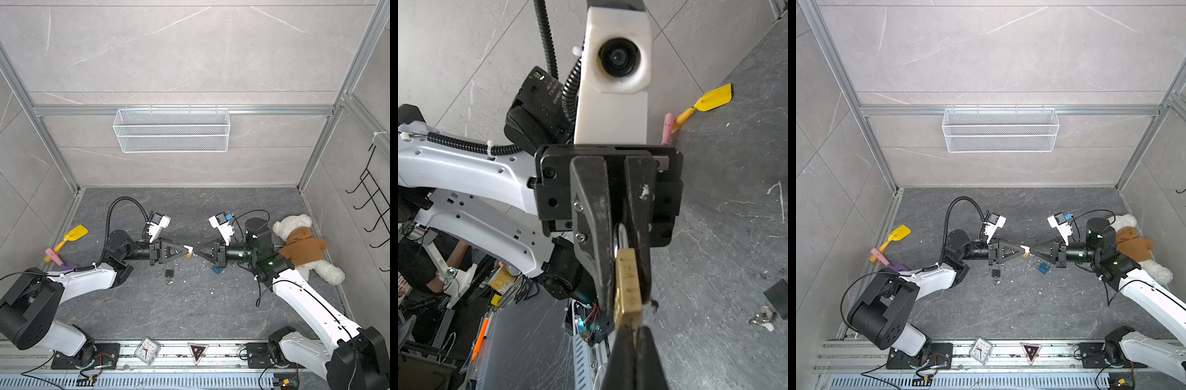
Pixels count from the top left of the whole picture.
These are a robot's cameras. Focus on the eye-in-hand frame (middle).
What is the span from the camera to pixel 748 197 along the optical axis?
383 millimetres

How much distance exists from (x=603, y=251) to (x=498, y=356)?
75.8cm

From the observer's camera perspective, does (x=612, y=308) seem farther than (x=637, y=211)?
No

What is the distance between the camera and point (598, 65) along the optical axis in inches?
5.06

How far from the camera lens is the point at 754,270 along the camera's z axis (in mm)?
318

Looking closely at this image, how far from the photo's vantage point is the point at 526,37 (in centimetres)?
62.1

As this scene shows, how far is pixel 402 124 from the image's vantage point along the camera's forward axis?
1.170 feet

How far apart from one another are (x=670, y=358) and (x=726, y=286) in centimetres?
12.2

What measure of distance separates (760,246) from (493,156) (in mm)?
359

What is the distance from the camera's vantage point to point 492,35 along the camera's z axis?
0.614m

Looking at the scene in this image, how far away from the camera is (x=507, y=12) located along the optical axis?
598 mm

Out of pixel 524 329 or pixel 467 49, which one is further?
pixel 524 329

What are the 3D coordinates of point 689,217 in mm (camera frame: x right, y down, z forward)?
(179, 39, 462)

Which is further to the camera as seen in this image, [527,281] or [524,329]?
[527,281]

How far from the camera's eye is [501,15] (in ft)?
1.966

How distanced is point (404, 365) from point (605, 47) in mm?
3241

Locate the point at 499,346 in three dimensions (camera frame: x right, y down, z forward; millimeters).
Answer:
(-242, 382, 762)

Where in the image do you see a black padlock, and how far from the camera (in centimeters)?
(783, 298), 26.5 centimeters
